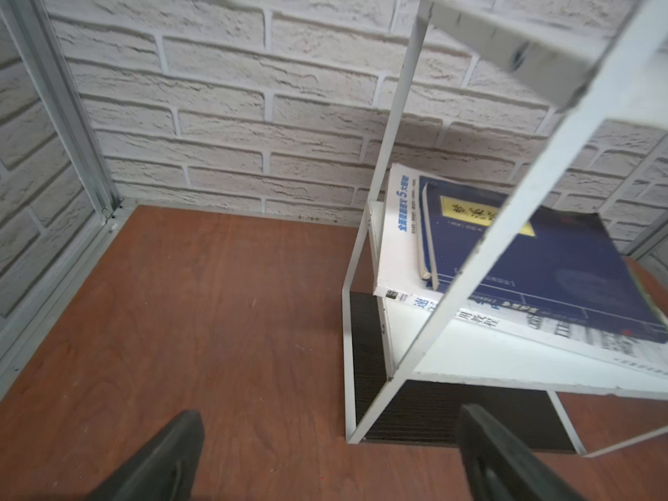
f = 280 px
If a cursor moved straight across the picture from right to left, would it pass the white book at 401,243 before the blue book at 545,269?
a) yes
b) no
b) no
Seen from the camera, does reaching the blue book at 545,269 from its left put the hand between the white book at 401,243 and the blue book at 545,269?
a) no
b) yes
b) yes
